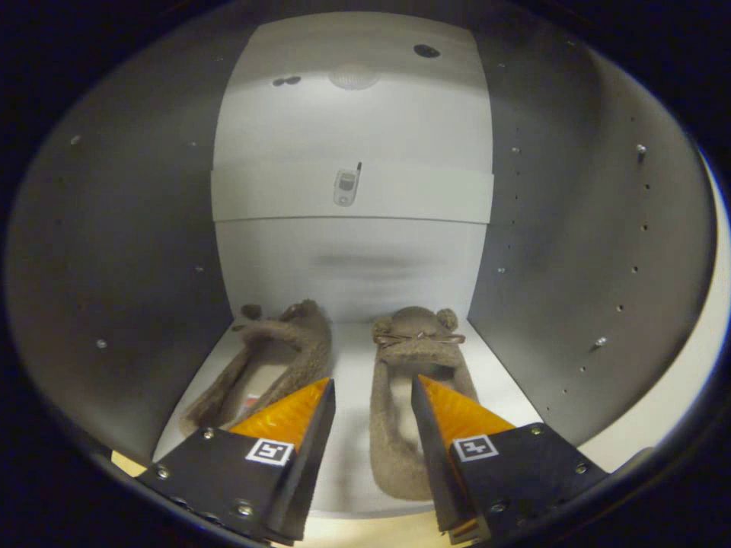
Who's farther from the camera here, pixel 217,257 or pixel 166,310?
Of pixel 217,257 and pixel 166,310, the more distant from the viewpoint is pixel 217,257.

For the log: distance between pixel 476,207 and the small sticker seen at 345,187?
From pixel 476,207 to the small sticker seen at 345,187 it is 0.159 m.

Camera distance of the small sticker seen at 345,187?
In camera coordinates, the small sticker seen at 345,187 has a depth of 0.265 m.

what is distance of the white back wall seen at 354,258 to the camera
Looking through the camera, the white back wall seen at 354,258 is about 0.296 m away.

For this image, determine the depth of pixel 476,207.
Looking through the camera, pixel 476,207 is about 0.276 m away.

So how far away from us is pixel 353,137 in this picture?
The distance from the camera to pixel 353,137 comes out to 0.245 m.

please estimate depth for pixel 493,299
The range from the camera to pixel 493,299 is 0.268 m.

